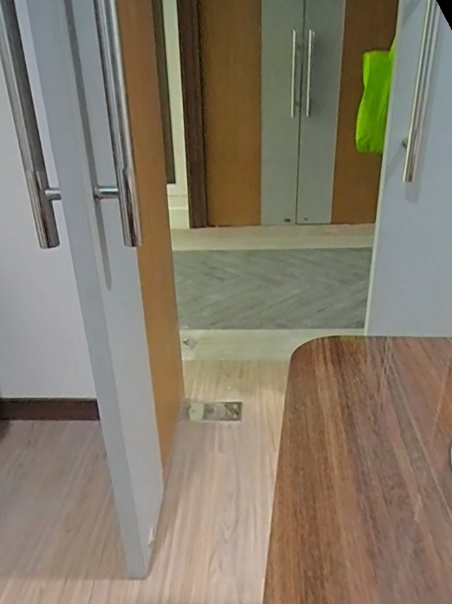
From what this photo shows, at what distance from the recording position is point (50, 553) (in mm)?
1365

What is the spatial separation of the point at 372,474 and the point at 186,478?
1.14m

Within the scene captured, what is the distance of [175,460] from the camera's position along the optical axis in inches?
65.58

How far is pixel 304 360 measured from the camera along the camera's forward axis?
0.80m

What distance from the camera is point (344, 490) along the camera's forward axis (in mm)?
550

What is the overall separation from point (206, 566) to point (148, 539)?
175 mm

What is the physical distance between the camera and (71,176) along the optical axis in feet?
2.75

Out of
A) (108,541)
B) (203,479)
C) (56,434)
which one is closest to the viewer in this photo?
(108,541)

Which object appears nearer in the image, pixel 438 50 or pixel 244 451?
pixel 438 50

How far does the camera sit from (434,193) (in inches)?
57.21

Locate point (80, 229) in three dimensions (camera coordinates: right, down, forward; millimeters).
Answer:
(-277, -138, 899)

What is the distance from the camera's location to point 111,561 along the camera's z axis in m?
1.32

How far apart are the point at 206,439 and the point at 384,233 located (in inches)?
38.47

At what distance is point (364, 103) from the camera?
59.68 inches

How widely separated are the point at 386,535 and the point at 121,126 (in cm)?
70.7

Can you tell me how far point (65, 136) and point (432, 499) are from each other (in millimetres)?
739

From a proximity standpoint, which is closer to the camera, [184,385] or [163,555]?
[163,555]

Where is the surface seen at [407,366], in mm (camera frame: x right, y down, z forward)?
(302, 107, 788)

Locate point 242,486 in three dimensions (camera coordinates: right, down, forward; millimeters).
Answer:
(54, 599, 1537)

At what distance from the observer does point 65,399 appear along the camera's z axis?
1.95 m

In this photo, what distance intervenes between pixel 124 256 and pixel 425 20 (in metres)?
0.98

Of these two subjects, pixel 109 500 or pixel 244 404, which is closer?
pixel 109 500

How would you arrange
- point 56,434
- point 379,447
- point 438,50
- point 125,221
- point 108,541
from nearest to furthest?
point 379,447, point 125,221, point 438,50, point 108,541, point 56,434
